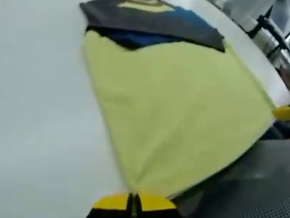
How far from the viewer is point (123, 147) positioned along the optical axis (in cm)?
13.5

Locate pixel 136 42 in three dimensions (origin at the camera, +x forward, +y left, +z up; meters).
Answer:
(0.216, 0.011, 0.101)

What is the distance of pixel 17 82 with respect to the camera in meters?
0.135

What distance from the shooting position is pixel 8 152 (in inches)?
3.80

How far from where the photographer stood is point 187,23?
1.034 ft

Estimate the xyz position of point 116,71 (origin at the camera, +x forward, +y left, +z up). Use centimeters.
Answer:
(17.8, 3.4, 4.6)

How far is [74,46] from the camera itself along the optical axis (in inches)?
7.31

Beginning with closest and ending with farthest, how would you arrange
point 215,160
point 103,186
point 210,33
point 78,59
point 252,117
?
point 103,186 < point 215,160 < point 78,59 < point 252,117 < point 210,33

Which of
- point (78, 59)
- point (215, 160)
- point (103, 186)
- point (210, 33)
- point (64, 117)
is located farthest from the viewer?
point (210, 33)

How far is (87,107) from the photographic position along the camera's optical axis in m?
0.144

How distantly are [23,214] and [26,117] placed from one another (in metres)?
0.097

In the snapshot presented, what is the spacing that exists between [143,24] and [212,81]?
15.7 cm

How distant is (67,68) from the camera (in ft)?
0.537

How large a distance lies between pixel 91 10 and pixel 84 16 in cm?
1.8

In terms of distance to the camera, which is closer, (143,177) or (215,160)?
(143,177)

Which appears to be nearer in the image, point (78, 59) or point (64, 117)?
point (64, 117)

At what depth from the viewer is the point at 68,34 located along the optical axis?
19.8cm

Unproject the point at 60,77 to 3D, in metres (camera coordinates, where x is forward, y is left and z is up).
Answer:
(0.154, 0.097, 0.039)

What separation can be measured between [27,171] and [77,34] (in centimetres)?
20.4

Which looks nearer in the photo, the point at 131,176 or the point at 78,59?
the point at 131,176

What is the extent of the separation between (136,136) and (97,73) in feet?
0.287

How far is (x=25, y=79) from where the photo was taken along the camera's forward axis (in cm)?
14.1

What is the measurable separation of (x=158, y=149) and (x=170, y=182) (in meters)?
0.034
